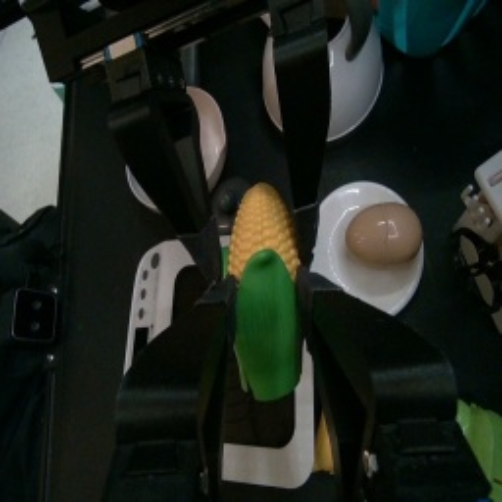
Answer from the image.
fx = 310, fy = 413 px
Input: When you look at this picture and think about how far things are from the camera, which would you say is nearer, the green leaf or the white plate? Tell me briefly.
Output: Looks like the green leaf.
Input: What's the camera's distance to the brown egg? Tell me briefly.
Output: The brown egg sits about 23.3 cm away.
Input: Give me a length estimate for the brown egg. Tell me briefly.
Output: 5.5 cm, roughly.
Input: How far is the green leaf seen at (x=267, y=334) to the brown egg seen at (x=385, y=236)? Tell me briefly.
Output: Close to 14.0 cm.
